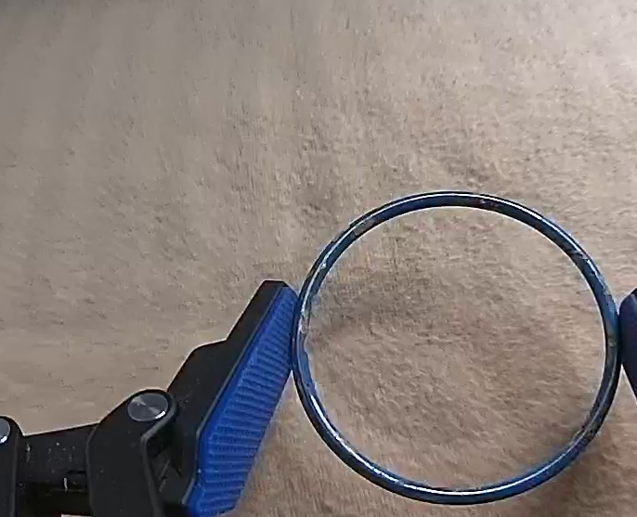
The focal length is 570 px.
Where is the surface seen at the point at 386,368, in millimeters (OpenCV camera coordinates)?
(15, 26, 134)

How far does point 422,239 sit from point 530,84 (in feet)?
0.221

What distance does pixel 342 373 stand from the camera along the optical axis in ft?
0.444

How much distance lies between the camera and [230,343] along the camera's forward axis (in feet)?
0.337

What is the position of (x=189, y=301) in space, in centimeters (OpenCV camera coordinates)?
(-3.4, 1.2, 14.8)

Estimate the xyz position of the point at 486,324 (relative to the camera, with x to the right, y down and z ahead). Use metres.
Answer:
(0.040, 0.017, 0.136)

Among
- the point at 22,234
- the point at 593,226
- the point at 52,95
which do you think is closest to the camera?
the point at 593,226

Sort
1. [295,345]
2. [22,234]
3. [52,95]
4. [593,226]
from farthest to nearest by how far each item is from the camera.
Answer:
[52,95] → [22,234] → [593,226] → [295,345]

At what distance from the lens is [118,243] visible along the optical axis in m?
0.159

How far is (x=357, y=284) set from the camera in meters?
0.145

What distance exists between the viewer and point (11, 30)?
0.702 ft

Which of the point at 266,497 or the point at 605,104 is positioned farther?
the point at 605,104

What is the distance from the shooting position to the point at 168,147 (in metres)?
0.173

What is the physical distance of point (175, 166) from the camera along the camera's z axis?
169mm

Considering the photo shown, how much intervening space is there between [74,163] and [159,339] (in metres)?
0.069

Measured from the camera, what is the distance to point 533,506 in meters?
0.114

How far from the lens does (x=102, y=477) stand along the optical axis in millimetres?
73

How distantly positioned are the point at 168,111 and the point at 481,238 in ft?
0.351

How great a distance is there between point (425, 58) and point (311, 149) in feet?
0.171

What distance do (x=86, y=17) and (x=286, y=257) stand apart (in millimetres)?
144

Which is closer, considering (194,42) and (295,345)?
(295,345)

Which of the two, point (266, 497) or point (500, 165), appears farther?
point (500, 165)

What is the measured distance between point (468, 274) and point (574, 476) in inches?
2.27
